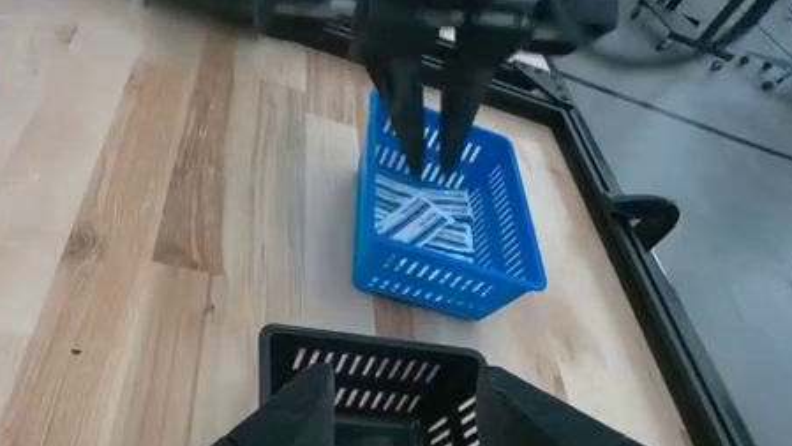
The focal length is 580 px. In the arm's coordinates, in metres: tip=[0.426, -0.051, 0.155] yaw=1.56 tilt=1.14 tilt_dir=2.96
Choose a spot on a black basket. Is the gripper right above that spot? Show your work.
Black basket: at (369, 351)
Going straight down, the gripper lands: below the image
Error right in the image ≈ 0.041 m
Error up in the image ≈ 0.097 m
Image right, in the arm's axes = (cos(yaw), sin(yaw)) = (cos(1.56), sin(1.56)) = (0.011, 1.000)
Image up, in the arm's axes = (-sin(yaw), cos(yaw)) = (-1.000, 0.011)
Move = error right × image right + error up × image up = 0.041 × (0.011, 1.000) + 0.097 × (-1.000, 0.011) = (-0.097, 0.042) m
Target = tip + move = (0.426, -0.051) + (-0.097, 0.042) = (0.329, -0.009) m
Length of the move = √((-0.097)² + 0.042²) = 0.106 m
Lined up (within 0.02 m)? 0.106 ≥ 0.02, so no
